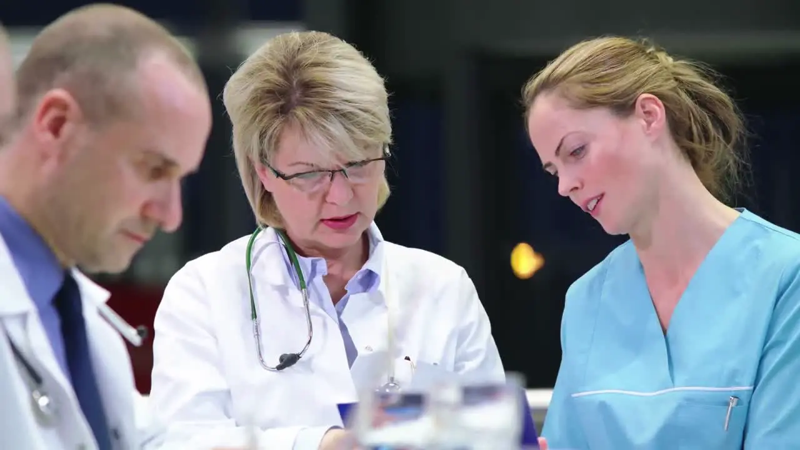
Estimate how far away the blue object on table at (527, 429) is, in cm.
302.6
